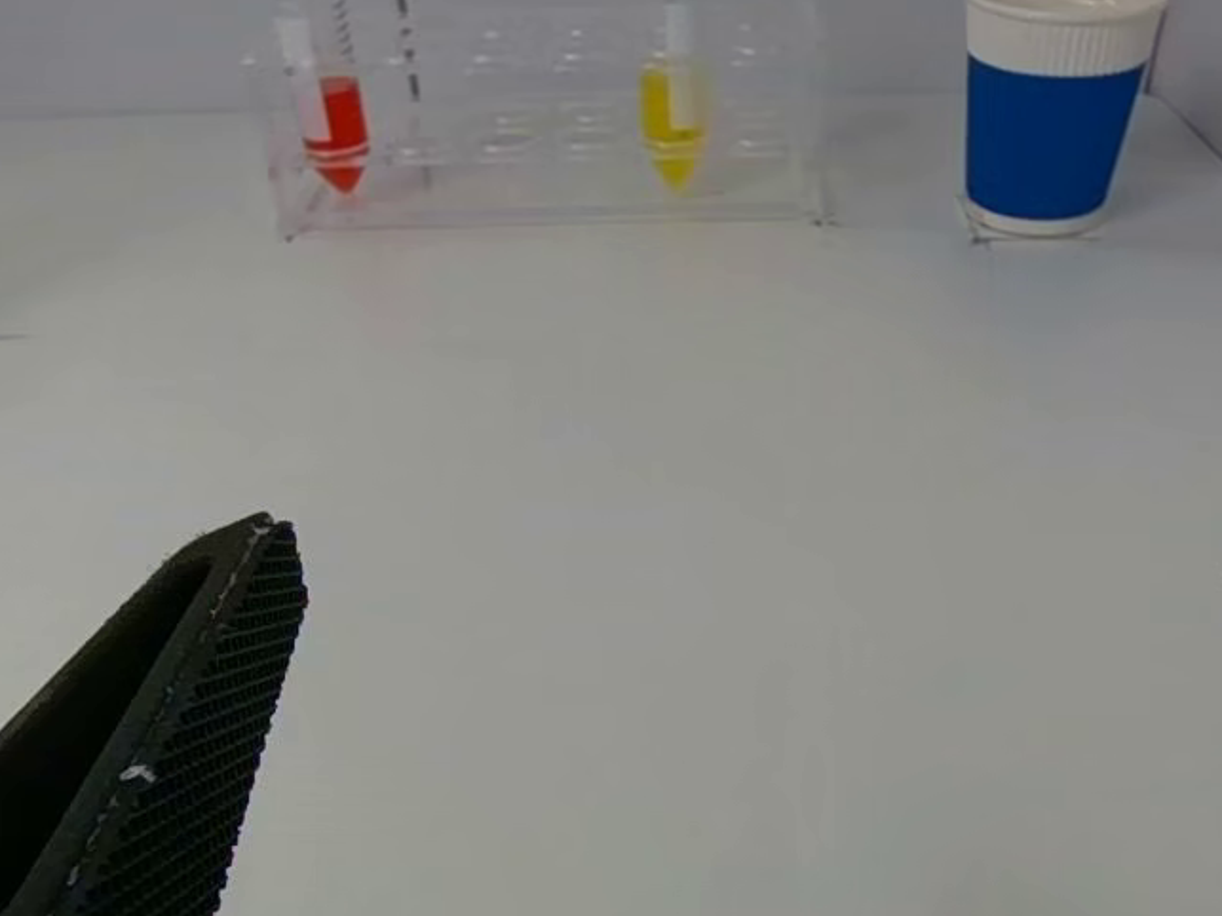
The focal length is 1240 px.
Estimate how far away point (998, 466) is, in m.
0.381
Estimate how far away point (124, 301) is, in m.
0.488
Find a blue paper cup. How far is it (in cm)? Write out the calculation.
Location: (1065, 19)
Opposite edges: (968, 101), (1133, 101)
Size in the image = 1133 - 968 = 165 px
True size ≈ 6.3 cm
Depth = focal length · true size / size in the image = 1240 · 6.3 / 165 = 47.3 cm
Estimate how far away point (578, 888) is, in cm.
26.0
